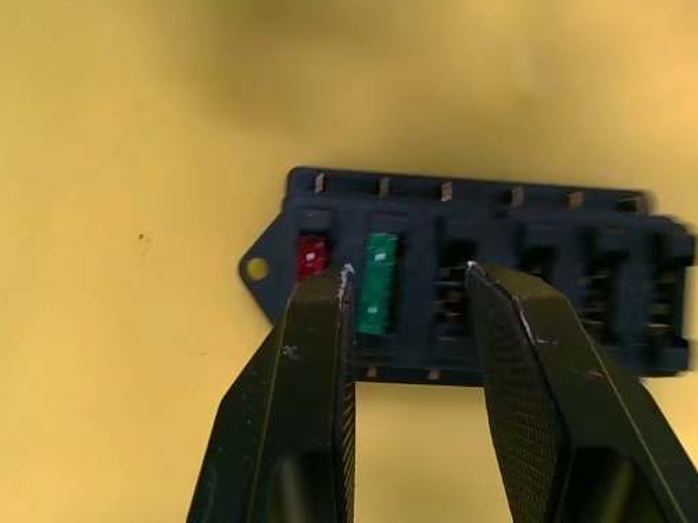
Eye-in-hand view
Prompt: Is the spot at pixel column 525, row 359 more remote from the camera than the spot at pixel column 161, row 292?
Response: No

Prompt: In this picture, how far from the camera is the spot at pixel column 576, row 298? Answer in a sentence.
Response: It's 0.119 m away.

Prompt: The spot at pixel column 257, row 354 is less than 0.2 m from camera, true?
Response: Yes

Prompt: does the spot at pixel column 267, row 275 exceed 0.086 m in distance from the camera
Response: Yes

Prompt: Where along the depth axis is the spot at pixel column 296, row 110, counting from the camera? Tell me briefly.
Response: Around 0.138 m.

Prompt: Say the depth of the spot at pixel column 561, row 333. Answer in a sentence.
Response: Its depth is about 0.070 m.

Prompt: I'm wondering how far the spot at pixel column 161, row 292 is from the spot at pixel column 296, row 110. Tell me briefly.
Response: Close to 0.058 m.

